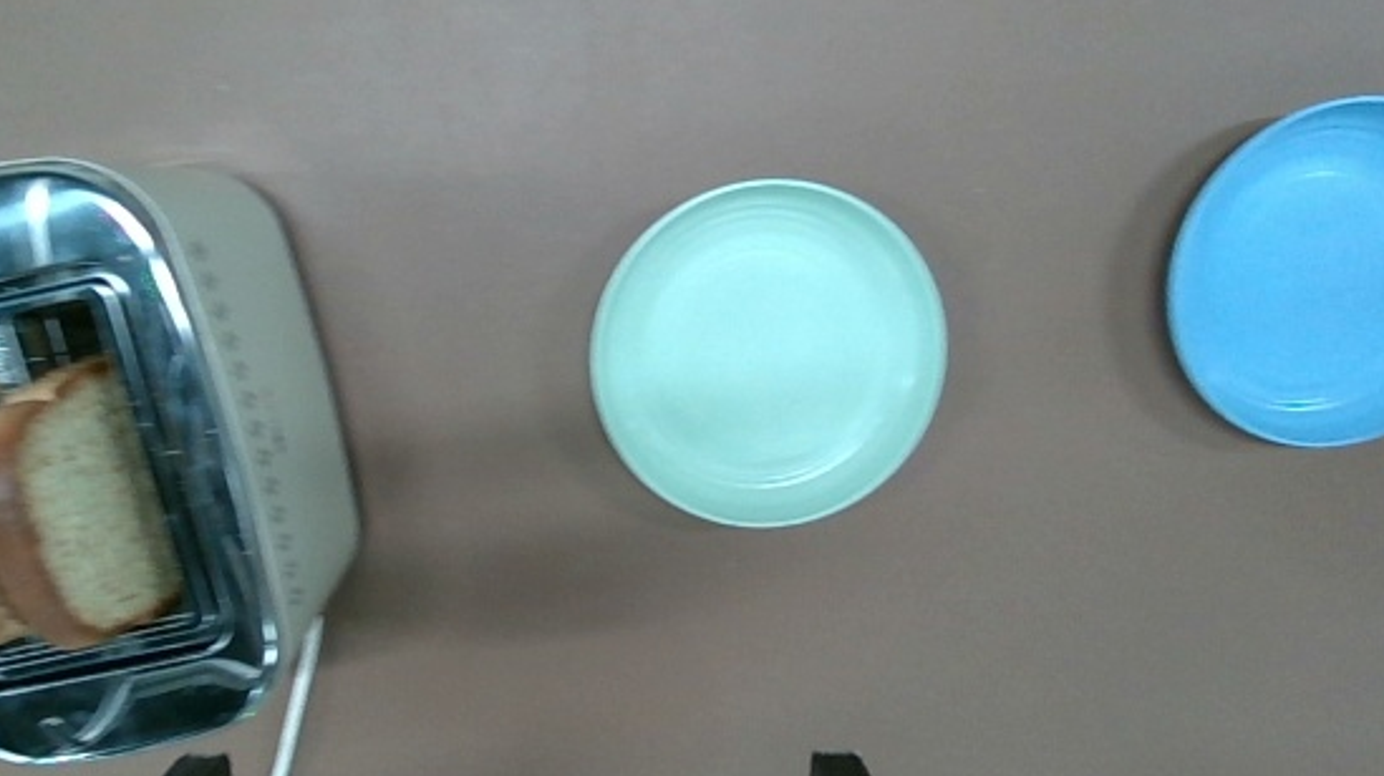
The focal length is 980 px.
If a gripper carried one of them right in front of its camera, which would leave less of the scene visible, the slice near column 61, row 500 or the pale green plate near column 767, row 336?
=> the pale green plate
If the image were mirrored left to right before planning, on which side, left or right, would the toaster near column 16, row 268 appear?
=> right
